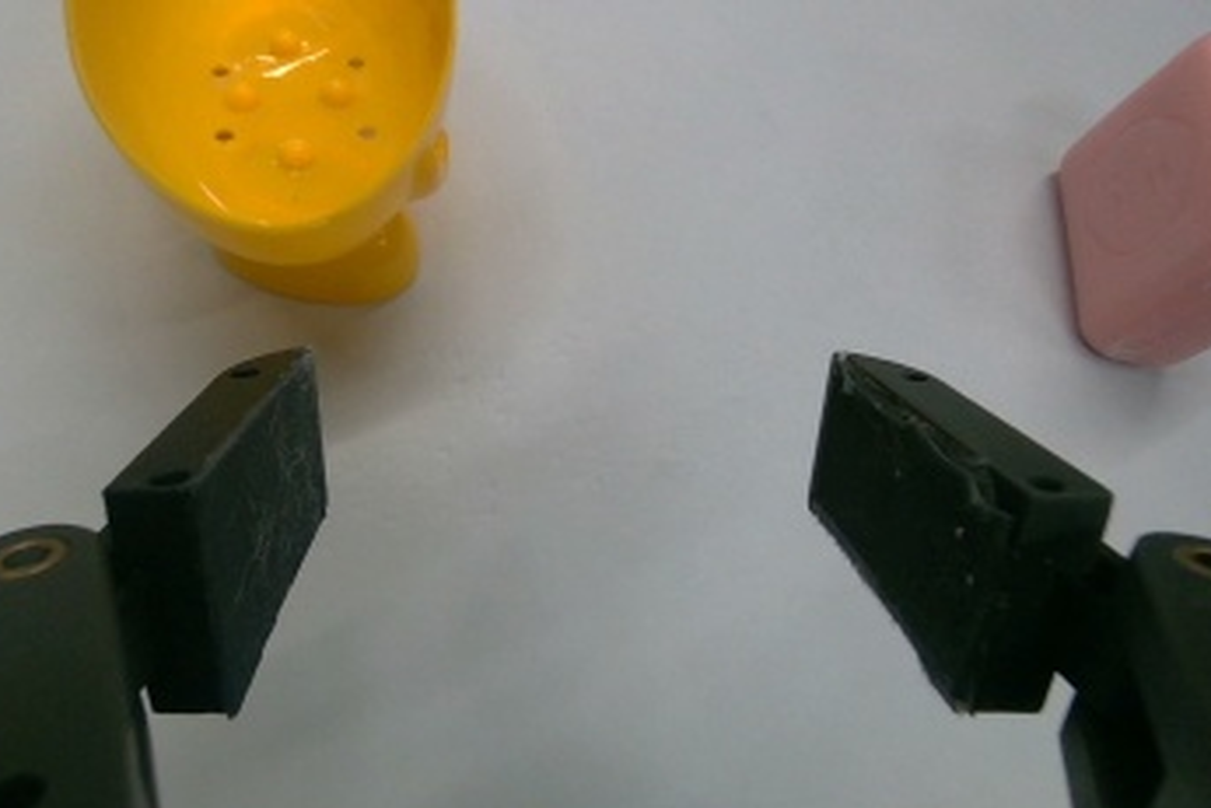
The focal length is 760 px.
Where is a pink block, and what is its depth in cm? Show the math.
Pixel: (1163, 169)
Opposite edges: (1160, 71), (1160, 362)
Span in pixels = 362 - 71 = 291 px
Physical span: about 7.8 cm
Depth = focal length * physical span / span in pixels = 760 * 7.8 / 291 = 20.4 cm
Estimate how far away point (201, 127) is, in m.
0.17
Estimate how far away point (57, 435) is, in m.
0.16
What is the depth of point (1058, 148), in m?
0.25
